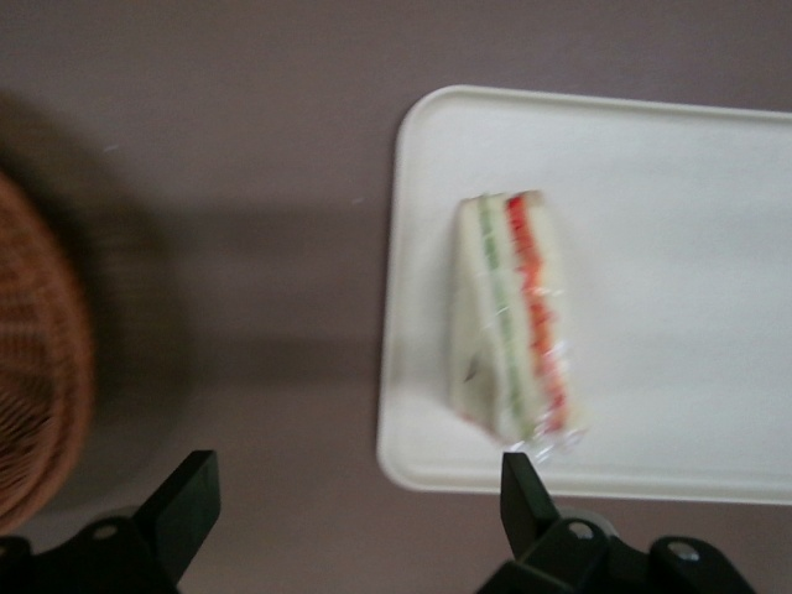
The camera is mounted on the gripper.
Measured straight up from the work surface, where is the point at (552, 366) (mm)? 61 mm
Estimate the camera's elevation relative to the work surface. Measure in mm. 302 mm
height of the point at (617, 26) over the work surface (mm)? 0 mm
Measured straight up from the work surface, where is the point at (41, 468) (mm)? 55 mm
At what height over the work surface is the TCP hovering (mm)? 159 mm
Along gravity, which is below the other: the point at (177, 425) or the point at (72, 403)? The point at (177, 425)
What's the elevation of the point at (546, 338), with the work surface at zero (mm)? 53 mm
